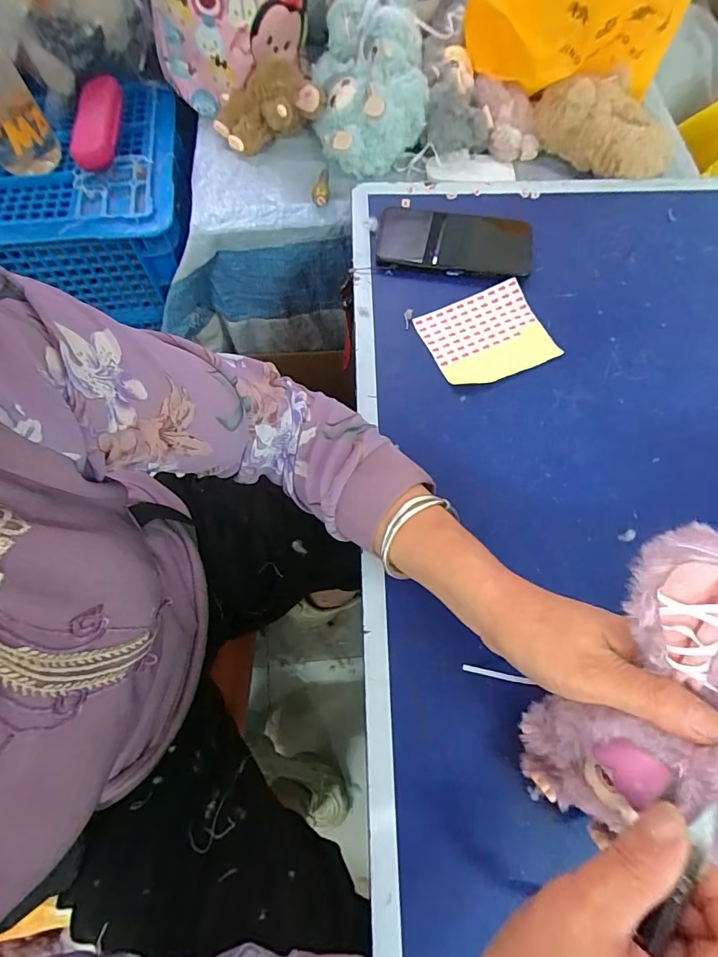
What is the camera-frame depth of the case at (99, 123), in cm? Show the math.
Opposite edges: (108, 74), (87, 171)
Actual size across the line of sight ≈ 12.1 cm
Apparent size = sqrt((108 - 87)^2 + (171 - 74)^2) = 99 px
Focal length ≈ 450 px
Depth = focal length * actual size / apparent size = 450 * 12.1 / 99 = 55.0 cm
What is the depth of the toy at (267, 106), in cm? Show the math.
Opposite edges: (227, 145), (307, 76)
Actual size across the line of sight ≈ 13.2 cm
Apparent size = sqrt((307 - 227)^2 + (145 - 76)^2) = 106 px
Depth = focal length * actual size / apparent size = 450 * 13.2 / 106 = 56.0 cm
